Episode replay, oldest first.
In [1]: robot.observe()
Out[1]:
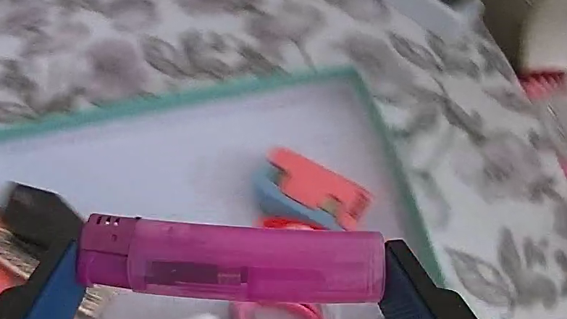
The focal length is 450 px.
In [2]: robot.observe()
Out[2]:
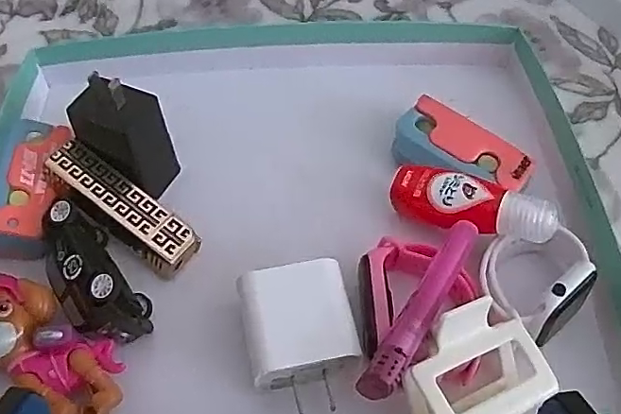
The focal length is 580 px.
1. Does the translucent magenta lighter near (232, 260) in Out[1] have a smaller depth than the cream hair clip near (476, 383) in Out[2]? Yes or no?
yes
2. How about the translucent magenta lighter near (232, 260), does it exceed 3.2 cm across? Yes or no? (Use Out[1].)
no
